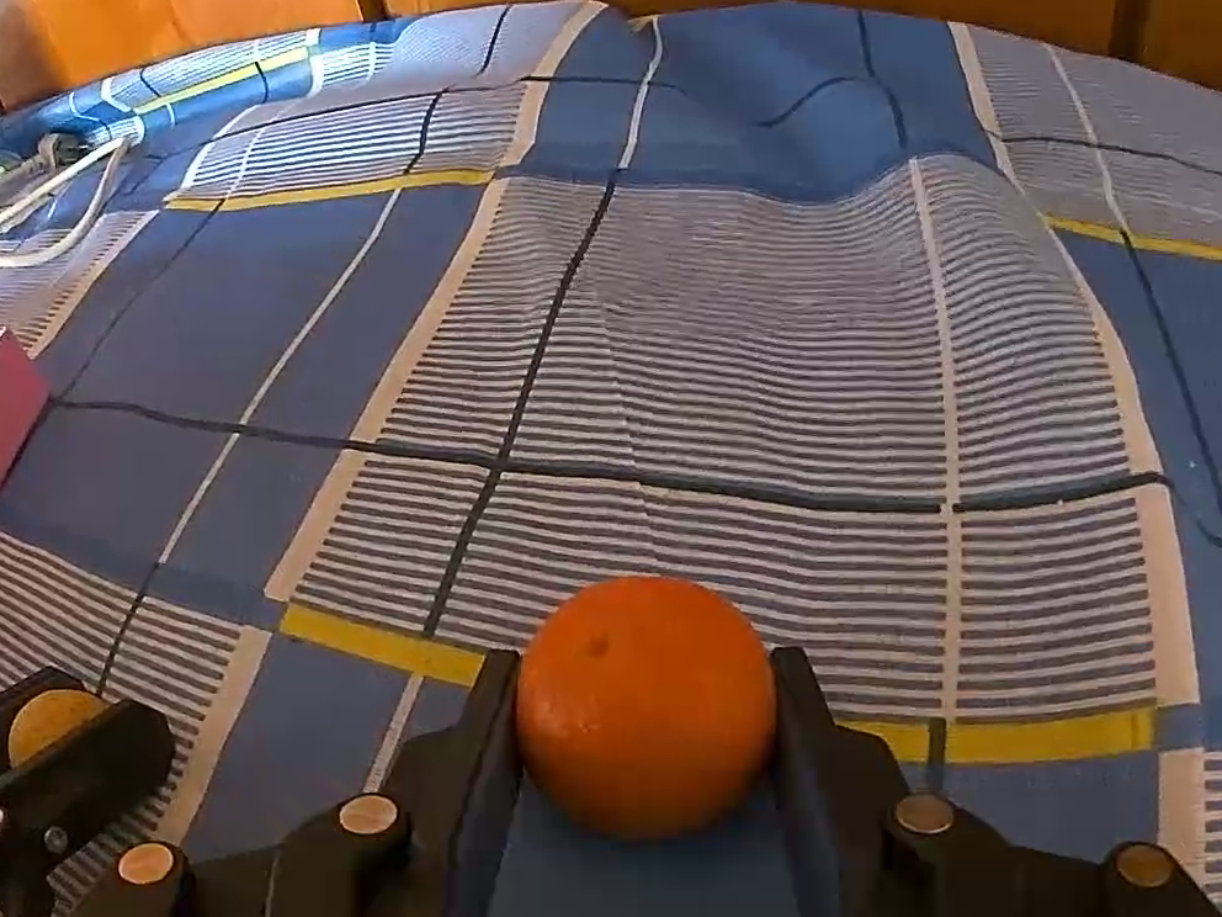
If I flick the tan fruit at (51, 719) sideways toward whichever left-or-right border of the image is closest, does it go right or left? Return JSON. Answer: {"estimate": "left"}
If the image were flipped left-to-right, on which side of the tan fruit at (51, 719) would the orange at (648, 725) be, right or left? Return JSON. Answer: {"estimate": "left"}
